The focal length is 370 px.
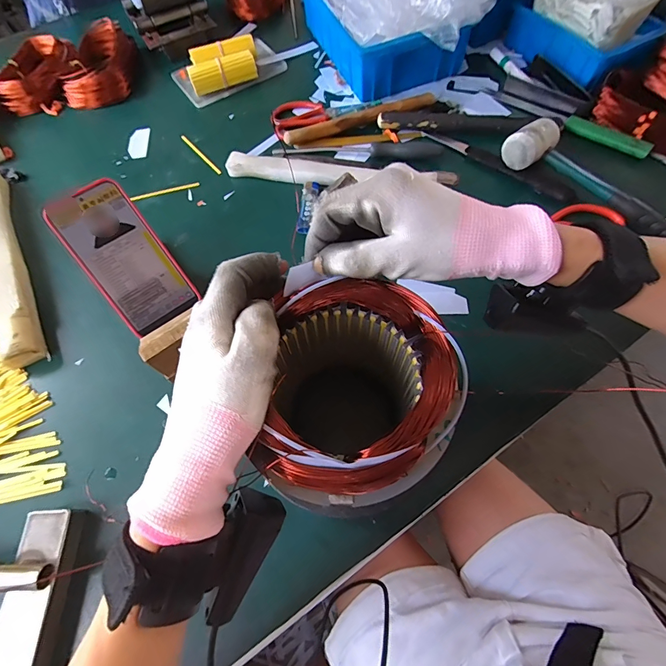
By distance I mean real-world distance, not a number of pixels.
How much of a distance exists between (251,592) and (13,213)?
58.8 centimetres

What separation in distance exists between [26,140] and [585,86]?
888mm

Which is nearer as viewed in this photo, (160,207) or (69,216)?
(69,216)

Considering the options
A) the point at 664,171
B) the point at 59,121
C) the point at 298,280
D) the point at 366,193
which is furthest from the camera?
the point at 59,121

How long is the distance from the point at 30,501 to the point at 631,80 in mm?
895

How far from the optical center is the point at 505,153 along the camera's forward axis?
1.650 ft

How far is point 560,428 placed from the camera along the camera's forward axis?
1.02 meters

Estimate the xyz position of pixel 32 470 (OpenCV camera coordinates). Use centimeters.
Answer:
(-30.4, 13.9, 37.4)

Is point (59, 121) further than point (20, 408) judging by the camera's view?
Yes

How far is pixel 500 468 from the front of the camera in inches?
21.84

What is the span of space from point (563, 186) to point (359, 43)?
0.35 m

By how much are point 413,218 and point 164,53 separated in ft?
2.48

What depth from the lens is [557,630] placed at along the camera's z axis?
1.315ft

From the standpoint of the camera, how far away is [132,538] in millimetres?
173

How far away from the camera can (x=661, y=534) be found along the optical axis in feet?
3.11

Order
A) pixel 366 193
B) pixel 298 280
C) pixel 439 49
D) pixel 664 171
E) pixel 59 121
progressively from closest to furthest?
pixel 366 193
pixel 298 280
pixel 664 171
pixel 439 49
pixel 59 121

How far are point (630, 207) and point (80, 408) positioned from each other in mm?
681

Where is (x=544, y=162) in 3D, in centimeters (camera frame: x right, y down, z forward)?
(28.4, -22.9, 49.7)

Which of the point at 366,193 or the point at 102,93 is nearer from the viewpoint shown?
the point at 366,193

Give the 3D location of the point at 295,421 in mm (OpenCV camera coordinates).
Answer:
(-47, 109, 456)

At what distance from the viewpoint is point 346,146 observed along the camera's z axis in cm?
55.3

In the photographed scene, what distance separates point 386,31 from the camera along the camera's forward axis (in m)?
0.52

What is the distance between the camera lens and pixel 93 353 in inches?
16.97
